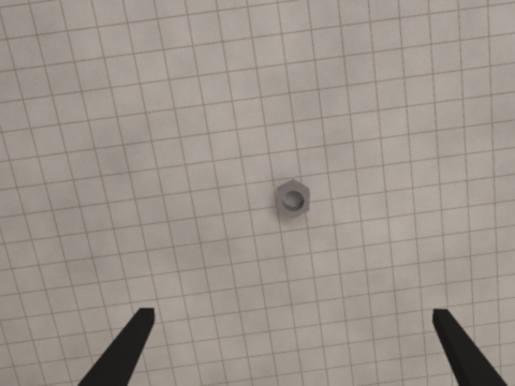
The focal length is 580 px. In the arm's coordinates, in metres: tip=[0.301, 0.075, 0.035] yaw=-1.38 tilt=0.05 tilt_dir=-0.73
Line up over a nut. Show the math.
Nut: at (293, 209)
Where the gripper would land: (286, 209)
Offset right in the image ~ 0.004 m
Offset up in the image ~ -0.002 m
Image right, in the arm's axes = (cos(yaw), sin(yaw)) = (cos(-1.38), sin(-1.38)) = (0.190, -0.982)
Image up, in the arm's axes = (-sin(yaw), cos(yaw)) = (0.982, 0.190)
Move = offset right * image right + offset up * image up = 0.004 * (0.190, -0.982) + (-0.002) * (0.982, 0.190) = (-0.001, -0.004) m
New position = tip + move = (0.301, 0.075) + (-0.001, -0.004) = (0.300, 0.071) m
Length of the move = sqrt((-0.001)**2 + (-0.004)**2) = 0.004 m
Already lined up (within 0.02 m)? 0.004 < 0.02, so yes
